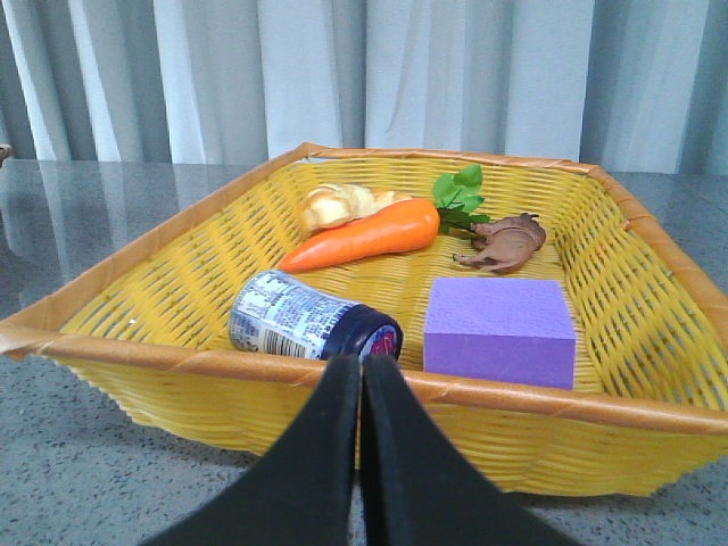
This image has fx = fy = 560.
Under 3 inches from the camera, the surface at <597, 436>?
no

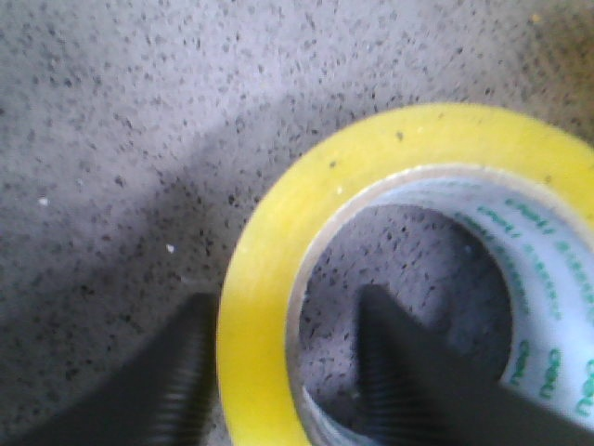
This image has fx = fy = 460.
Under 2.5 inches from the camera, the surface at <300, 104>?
no

